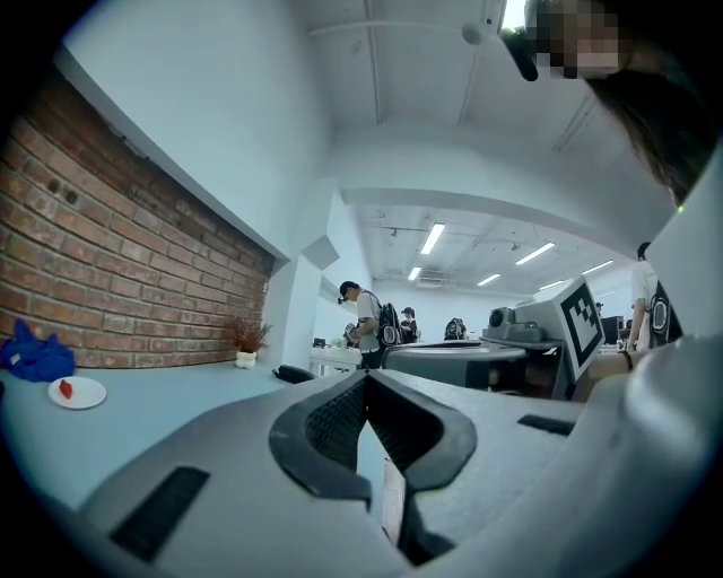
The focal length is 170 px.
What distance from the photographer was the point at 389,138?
1404 mm

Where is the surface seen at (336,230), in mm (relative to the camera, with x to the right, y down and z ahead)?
(-211, -453, 1299)

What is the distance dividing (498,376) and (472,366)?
22mm

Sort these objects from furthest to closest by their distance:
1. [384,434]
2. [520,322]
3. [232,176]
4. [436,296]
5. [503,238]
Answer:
[436,296] > [503,238] > [232,176] > [520,322] > [384,434]

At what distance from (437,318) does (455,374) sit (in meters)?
5.078

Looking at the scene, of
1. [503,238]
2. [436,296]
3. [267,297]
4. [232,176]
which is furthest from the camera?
[436,296]

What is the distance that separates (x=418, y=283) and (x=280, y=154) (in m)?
4.662

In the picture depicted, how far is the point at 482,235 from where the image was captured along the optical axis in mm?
3089

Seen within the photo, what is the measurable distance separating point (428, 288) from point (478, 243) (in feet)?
6.374

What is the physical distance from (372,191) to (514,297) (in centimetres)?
580.7

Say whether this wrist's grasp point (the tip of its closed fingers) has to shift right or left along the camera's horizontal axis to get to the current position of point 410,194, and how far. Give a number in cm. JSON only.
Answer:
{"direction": "right", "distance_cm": 39.5}

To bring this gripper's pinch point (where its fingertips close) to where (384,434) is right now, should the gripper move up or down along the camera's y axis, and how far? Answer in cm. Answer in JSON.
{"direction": "down", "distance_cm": 3.2}

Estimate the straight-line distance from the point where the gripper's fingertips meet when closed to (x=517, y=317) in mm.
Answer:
144

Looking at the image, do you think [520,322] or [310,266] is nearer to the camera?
[520,322]

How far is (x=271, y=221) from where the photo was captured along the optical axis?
0.856m

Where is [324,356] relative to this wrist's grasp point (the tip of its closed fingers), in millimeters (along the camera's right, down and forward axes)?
(-338, 539, 1295)

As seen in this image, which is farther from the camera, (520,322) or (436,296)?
(436,296)

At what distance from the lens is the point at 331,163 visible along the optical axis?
140.7 centimetres

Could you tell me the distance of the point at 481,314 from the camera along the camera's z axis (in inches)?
176.42

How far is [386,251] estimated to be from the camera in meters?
4.273

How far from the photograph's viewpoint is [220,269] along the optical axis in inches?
26.97

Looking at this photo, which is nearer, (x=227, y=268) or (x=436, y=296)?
(x=227, y=268)

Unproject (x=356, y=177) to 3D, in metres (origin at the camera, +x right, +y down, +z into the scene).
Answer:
(-0.055, -0.956, 1.326)

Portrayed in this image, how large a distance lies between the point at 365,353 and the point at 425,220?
269.4 centimetres

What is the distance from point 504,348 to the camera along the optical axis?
0.350ft

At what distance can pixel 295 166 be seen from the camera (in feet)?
3.188

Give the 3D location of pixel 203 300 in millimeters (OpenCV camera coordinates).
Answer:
(-709, 57, 599)
